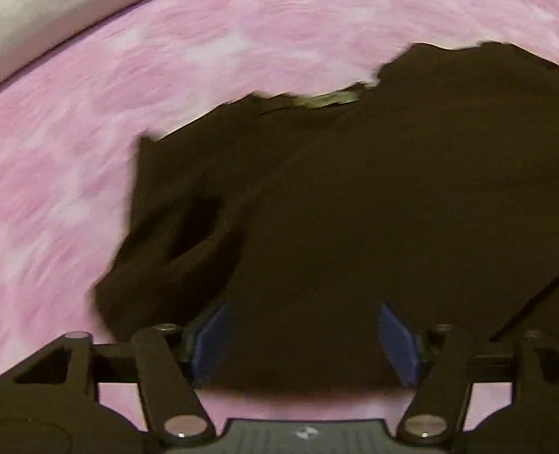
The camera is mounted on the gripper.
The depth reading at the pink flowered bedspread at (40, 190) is 31.6 cm.
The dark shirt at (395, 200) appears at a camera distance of 28.2 cm.
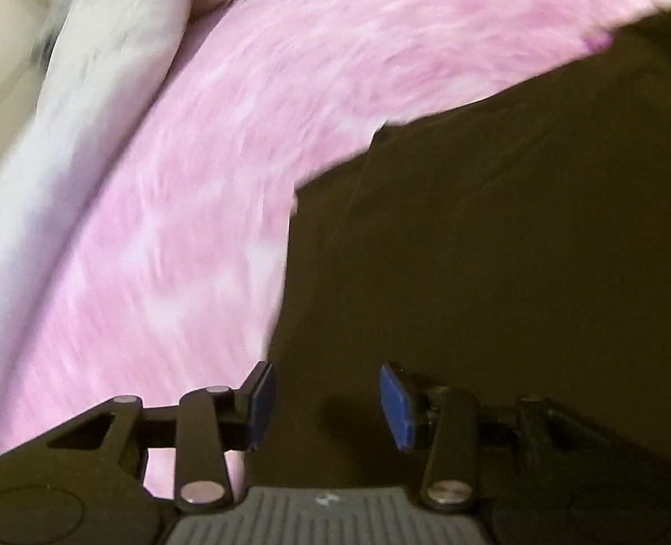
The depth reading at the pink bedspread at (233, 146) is 41.4 cm.
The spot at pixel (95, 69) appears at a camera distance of 57.1 cm.
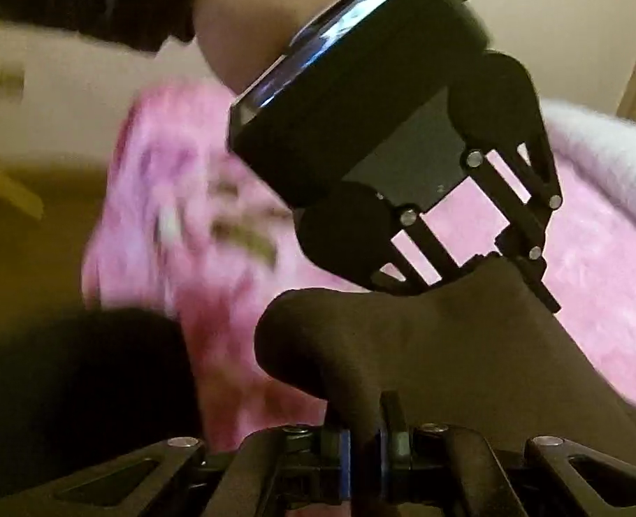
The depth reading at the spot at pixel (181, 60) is 148.5 cm.
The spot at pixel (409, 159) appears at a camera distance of 24.6 cm.
